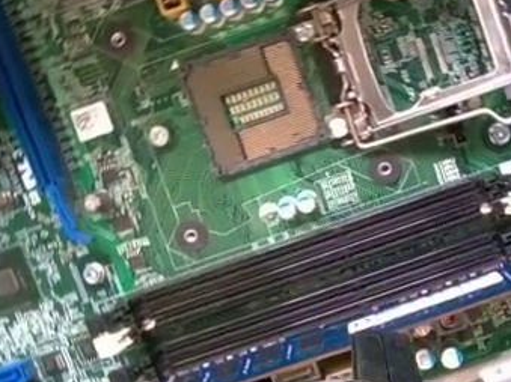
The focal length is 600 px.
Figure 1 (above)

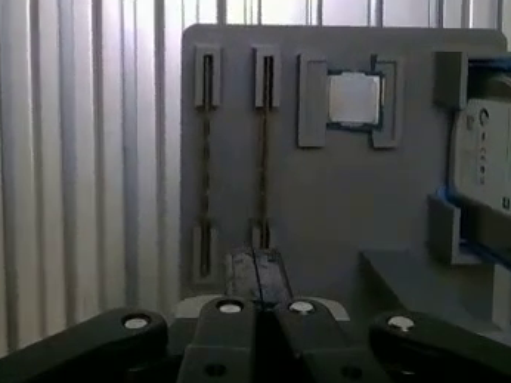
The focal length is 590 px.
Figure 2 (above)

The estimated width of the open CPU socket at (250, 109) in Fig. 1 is 39 mm.
